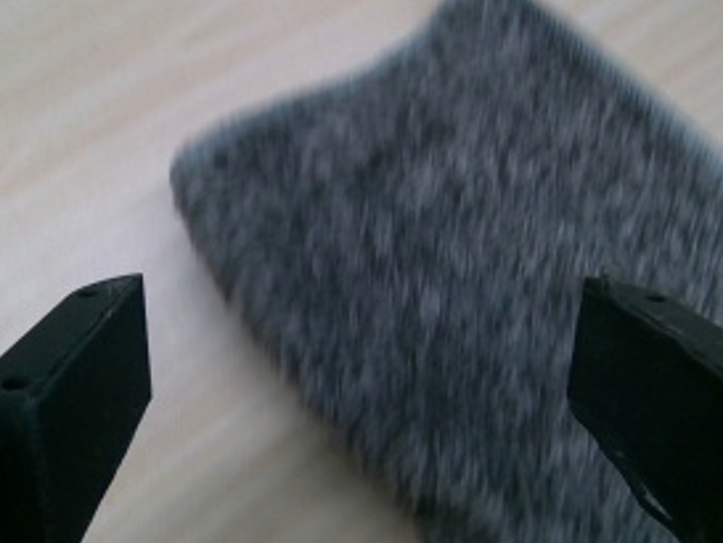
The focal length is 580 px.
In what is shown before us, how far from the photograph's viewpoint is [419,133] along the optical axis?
7.19 inches

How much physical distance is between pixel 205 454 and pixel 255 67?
0.407 feet

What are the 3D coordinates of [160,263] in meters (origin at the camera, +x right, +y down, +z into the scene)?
(-0.059, -0.002, 0.165)

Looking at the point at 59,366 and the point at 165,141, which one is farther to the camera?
the point at 165,141

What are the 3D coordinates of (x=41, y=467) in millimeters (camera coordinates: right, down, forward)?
(-37, 23, 63)

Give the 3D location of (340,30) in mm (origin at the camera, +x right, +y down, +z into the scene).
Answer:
(-8, -83, 199)

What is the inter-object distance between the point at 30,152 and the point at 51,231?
29mm

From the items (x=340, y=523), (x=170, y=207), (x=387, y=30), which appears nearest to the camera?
(x=340, y=523)

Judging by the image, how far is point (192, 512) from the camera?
143mm

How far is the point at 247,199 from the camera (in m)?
0.167

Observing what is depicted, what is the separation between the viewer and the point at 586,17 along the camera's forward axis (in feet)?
0.695

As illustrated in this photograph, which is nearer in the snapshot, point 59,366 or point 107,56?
point 59,366

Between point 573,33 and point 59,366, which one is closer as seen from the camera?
point 59,366

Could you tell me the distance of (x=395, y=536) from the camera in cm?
14.7

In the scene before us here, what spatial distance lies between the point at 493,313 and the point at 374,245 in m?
0.039

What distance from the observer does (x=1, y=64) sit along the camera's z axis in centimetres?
18.1

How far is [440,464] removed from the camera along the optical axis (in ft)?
0.491

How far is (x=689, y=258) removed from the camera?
181 millimetres

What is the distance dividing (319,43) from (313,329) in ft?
0.333

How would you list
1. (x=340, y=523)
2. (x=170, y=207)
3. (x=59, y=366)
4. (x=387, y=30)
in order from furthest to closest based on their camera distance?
1. (x=387, y=30)
2. (x=170, y=207)
3. (x=340, y=523)
4. (x=59, y=366)

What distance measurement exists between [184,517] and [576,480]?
0.325 ft

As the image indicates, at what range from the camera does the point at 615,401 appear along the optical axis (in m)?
0.092

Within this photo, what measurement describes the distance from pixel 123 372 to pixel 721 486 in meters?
0.083
